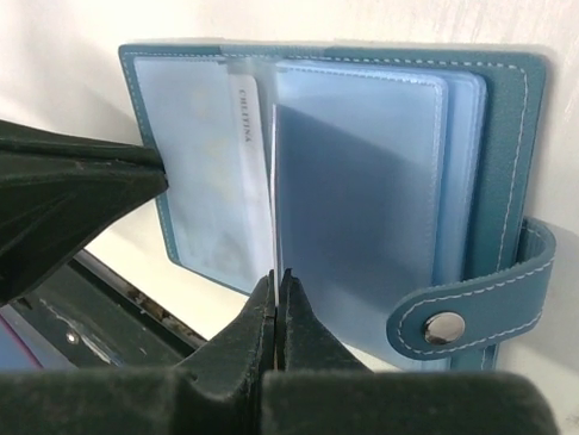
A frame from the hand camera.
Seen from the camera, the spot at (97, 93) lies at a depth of 0.22 metres.
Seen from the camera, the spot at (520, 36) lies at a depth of 0.11 metres.
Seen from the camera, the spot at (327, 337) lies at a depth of 0.09 metres.
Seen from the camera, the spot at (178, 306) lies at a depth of 0.26 metres.
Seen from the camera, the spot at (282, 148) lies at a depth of 0.15 metres.
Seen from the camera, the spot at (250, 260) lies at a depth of 0.19 metres.
